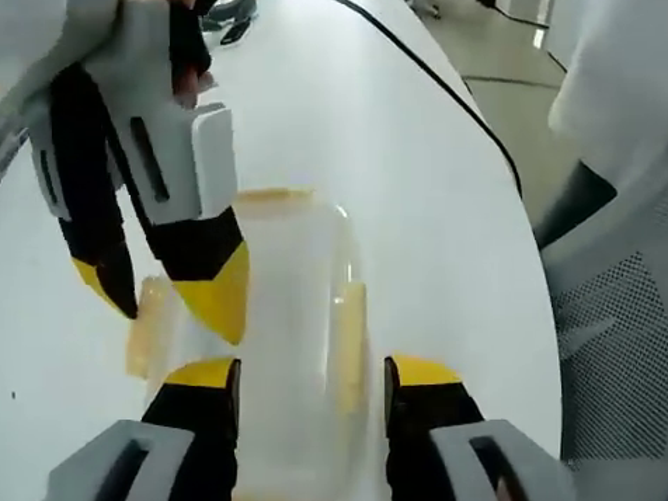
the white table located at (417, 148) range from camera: 0.275m
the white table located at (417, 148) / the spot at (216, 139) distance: 0.242m
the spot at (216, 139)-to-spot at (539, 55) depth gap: 1.593m
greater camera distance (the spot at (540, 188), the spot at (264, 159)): the spot at (540, 188)
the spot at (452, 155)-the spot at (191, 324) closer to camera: the spot at (191, 324)
